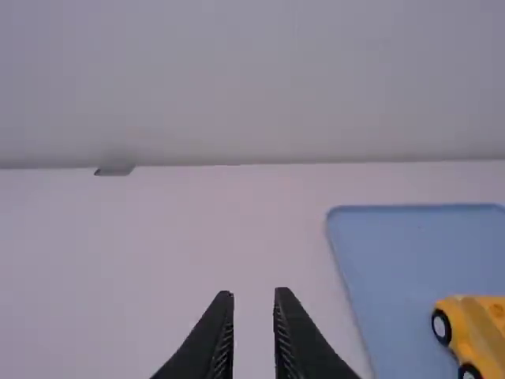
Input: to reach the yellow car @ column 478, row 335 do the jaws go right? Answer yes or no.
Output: Yes.
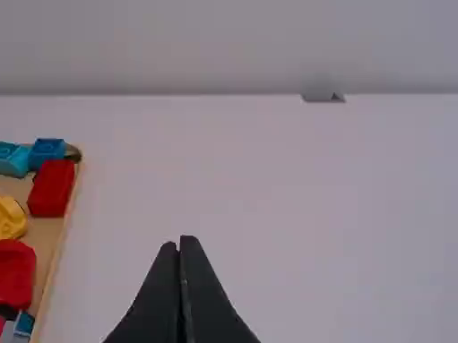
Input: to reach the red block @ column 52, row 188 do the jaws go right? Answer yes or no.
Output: No.
